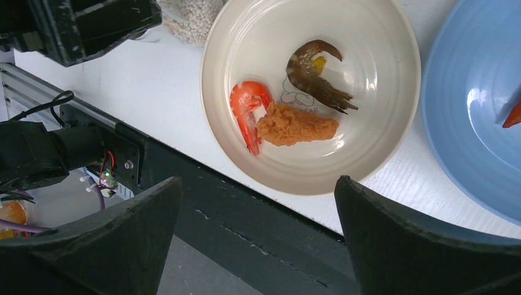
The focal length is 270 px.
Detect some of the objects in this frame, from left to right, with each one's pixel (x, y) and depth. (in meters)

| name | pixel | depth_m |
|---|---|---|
| orange cooked shrimp | [246, 96] | 0.269 |
| fried chicken piece | [282, 125] | 0.229 |
| beige plate | [380, 67] | 0.214 |
| blue plate | [471, 83] | 0.190 |

